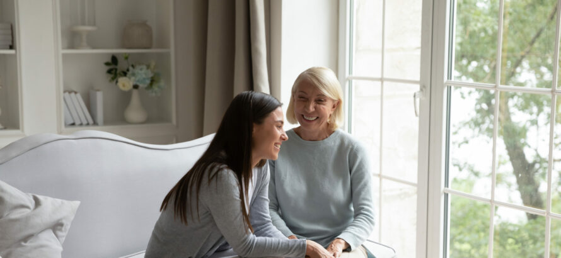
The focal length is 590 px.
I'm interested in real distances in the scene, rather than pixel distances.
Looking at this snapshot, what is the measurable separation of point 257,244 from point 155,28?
233 cm

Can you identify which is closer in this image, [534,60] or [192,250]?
[192,250]

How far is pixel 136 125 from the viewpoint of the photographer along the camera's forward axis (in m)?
3.58

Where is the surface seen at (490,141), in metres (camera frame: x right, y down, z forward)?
(0.91, 0.06, 2.57)

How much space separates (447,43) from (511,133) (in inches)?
19.4

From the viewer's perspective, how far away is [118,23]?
3.72 meters

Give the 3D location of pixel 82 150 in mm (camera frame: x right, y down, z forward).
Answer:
(-744, 79, 2227)

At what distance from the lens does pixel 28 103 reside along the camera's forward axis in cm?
316

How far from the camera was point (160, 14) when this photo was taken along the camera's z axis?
3770 mm

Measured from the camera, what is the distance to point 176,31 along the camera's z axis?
358cm

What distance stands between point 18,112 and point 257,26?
1.37m

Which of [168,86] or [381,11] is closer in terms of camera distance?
[381,11]

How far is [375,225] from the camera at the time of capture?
10.6ft

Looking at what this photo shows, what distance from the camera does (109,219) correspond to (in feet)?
7.55

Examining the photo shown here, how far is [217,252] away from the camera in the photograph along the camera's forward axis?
2.11 metres

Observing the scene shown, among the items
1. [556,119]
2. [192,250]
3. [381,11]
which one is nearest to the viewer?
[192,250]

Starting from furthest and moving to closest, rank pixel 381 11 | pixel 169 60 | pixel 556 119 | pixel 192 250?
pixel 169 60 > pixel 381 11 > pixel 556 119 > pixel 192 250

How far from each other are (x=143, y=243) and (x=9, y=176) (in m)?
0.63

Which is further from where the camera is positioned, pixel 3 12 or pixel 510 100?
pixel 3 12

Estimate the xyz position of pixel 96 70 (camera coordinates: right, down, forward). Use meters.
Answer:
(-1.14, -0.36, 3.68)

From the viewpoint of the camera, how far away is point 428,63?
2.76m

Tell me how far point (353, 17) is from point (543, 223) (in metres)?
1.47

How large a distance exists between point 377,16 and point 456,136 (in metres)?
0.79
